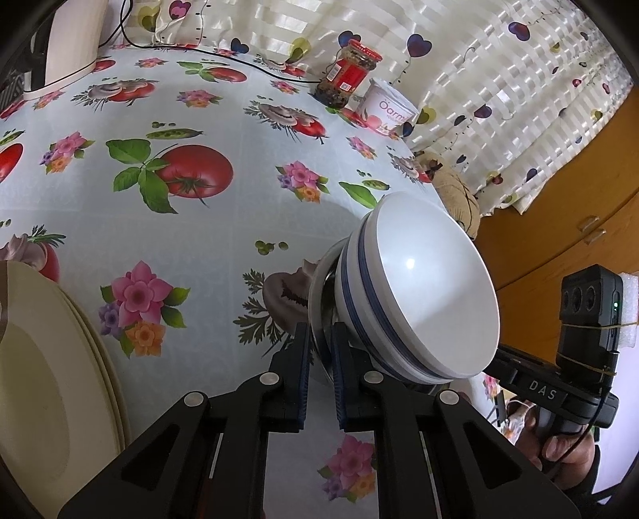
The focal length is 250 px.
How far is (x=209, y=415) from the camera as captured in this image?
0.202 feet

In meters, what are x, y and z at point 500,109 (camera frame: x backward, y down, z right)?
(-0.492, -0.503, 0.581)

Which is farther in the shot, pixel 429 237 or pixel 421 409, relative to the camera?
pixel 429 237

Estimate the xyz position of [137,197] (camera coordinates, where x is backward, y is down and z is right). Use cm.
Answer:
(-13.7, -5.1, -13.1)

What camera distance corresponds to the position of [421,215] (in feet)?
0.48

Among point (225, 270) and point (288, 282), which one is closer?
point (225, 270)

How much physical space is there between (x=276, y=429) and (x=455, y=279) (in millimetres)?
147

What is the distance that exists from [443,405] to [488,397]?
0.939 ft

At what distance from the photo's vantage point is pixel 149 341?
108 mm

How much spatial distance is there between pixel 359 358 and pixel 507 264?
3.275ft

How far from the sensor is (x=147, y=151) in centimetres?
15.5

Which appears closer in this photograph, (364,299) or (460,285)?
(364,299)

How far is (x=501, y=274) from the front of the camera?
785mm

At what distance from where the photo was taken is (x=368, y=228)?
107 millimetres

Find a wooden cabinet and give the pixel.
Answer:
[559, 240]

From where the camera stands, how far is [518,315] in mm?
712

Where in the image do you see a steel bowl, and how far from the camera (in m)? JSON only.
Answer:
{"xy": [318, 280], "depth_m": 0.138}

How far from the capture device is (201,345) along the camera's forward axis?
0.12 m

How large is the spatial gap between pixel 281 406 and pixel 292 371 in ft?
0.05
